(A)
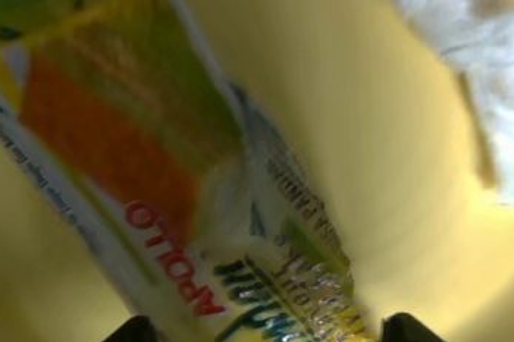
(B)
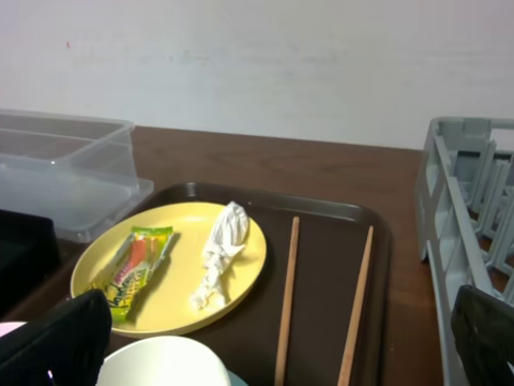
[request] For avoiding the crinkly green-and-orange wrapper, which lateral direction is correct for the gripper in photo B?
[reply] Right.
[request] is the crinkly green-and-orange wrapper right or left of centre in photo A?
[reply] Left.
